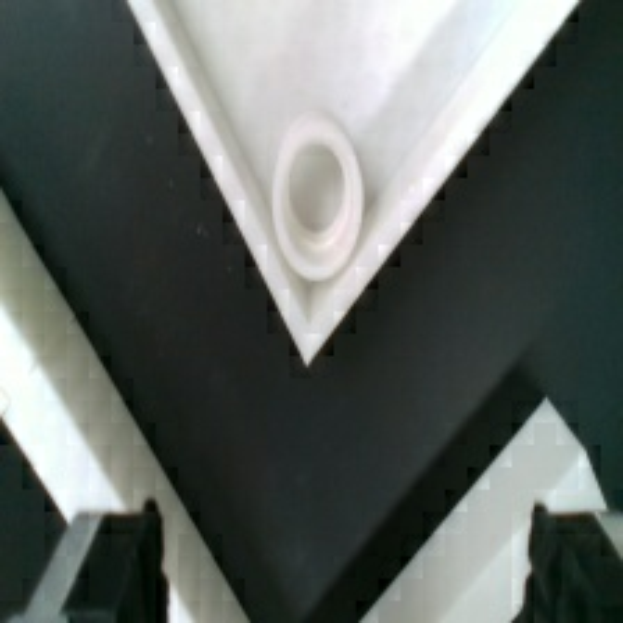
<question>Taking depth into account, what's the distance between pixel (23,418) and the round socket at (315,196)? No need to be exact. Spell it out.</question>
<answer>Twelve centimetres</answer>
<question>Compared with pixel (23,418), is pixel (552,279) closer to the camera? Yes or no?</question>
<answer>No</answer>
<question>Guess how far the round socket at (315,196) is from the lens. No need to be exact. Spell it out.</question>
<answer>Eighteen centimetres</answer>
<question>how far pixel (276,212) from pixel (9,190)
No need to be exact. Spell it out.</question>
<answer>Eleven centimetres</answer>
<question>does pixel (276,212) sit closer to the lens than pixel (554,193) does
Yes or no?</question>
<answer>Yes</answer>
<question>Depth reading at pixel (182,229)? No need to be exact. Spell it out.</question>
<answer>Eighteen centimetres</answer>
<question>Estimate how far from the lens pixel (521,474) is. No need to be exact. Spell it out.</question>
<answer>Nineteen centimetres</answer>
